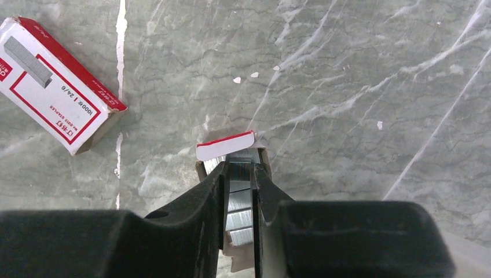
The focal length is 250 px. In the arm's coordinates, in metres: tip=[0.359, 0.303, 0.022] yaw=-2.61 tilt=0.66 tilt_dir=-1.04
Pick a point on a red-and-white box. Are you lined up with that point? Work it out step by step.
Red-and-white box: at (48, 84)
Where the gripper would land if it went straight down: (241, 164)
Error right in the image ≈ -0.103 m
Error up in the image ≈ 0.050 m
Image right, in the arm's axes = (cos(yaw), sin(yaw)) = (cos(-2.61), sin(-2.61)) = (-0.862, -0.507)
Image up, in the arm's axes = (-sin(yaw), cos(yaw)) = (0.507, -0.862)
Move = error right · image right + error up · image up = -0.103 · (-0.862, -0.507) + 0.050 · (0.507, -0.862) = (0.114, 0.009) m
New position = tip + move = (0.359, 0.303) + (0.114, 0.009) = (0.473, 0.312) m
Length of the move = √(0.114² + 0.009²) = 0.114 m
Lined up (within 0.02 m)? 0.114 ≥ 0.02, so no
